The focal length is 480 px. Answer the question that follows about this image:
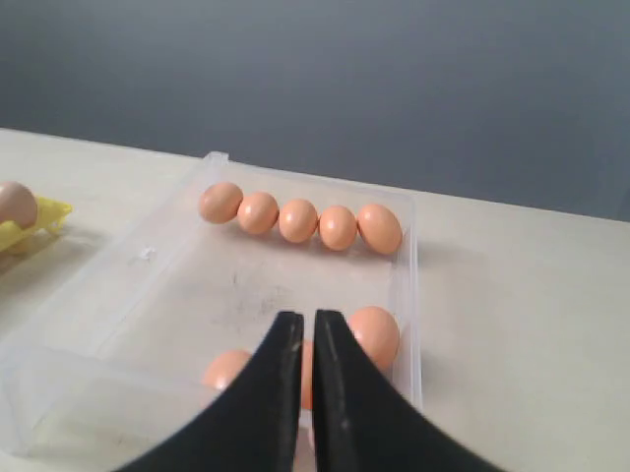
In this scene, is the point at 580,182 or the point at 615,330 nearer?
the point at 615,330

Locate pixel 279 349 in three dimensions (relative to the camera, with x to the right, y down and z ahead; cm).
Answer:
(-0.7, 2.6, 9.4)

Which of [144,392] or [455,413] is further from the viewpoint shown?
[455,413]

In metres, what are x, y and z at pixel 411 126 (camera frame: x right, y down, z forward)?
(0.187, -0.170, 0.922)

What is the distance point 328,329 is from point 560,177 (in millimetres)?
927

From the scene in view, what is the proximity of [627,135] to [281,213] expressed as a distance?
2.242ft

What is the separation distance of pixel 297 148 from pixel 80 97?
1.583 ft

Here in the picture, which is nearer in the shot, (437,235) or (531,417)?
(531,417)

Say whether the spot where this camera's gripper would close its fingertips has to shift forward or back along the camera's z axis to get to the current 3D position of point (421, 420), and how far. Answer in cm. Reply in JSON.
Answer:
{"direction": "back", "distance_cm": 4.7}

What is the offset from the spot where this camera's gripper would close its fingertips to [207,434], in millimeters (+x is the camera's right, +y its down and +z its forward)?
(-14, -2, -53)

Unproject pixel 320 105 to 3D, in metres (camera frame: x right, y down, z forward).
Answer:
(0.013, -0.214, 0.941)

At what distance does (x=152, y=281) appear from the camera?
445mm

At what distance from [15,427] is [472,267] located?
0.42 m

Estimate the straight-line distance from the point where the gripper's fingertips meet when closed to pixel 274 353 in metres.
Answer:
0.03

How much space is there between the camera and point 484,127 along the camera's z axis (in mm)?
893

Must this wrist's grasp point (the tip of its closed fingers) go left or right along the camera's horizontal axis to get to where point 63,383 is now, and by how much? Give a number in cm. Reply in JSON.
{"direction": "left", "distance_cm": 15.1}

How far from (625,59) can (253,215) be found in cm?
68.5

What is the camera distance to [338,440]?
0.231 feet

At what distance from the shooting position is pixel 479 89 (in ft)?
2.83

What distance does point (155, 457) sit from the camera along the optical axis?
0.06 m

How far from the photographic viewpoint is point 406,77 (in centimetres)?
88.1

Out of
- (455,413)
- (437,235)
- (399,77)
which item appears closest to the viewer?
(455,413)

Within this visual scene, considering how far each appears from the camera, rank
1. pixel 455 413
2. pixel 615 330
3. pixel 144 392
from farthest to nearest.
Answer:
pixel 615 330 > pixel 455 413 > pixel 144 392

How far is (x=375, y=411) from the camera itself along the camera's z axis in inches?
2.94

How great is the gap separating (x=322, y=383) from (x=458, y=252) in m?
0.47

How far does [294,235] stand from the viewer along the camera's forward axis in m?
0.49

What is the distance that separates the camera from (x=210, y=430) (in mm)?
68
